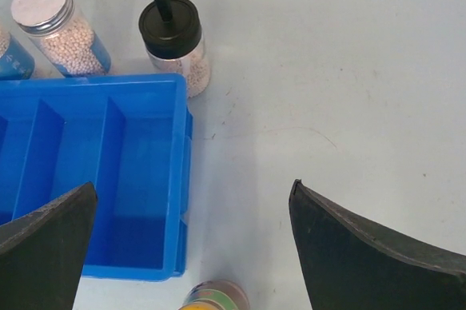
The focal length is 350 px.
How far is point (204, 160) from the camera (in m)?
0.402
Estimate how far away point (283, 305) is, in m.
0.340
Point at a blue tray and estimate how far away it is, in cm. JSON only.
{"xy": [63, 133], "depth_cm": 43.5}
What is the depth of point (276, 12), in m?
0.456
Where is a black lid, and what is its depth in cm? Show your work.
Location: (169, 23)
Endpoints: (142, 12), (199, 40)
Size in the image = sqrt((199 - 142)^2 + (40 - 12)^2) = 64 px
True size: about 6.6 cm
Depth = focal length * true size / size in the image = 350 * 6.6 / 64 = 36.1 cm
